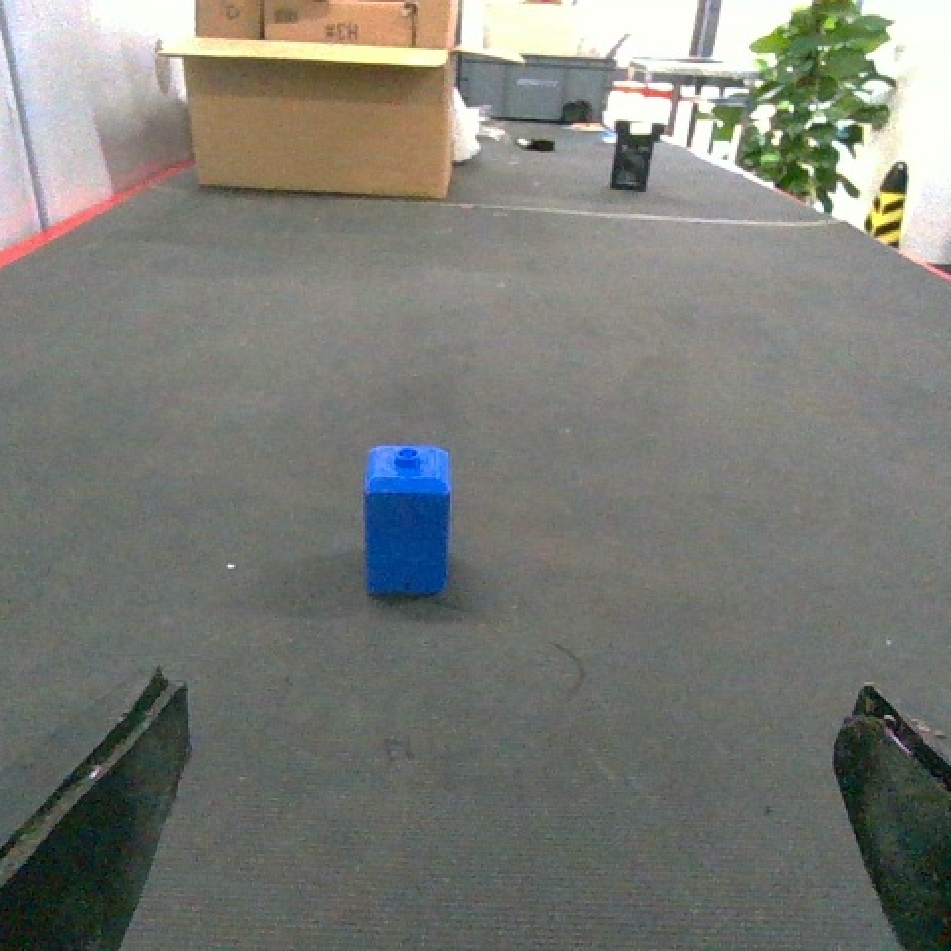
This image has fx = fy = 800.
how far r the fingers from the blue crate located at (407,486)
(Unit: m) 0.32 metres.
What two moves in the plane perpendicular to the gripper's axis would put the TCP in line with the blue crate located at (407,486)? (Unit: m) Left: 0.03 metres, down: 0.14 metres.
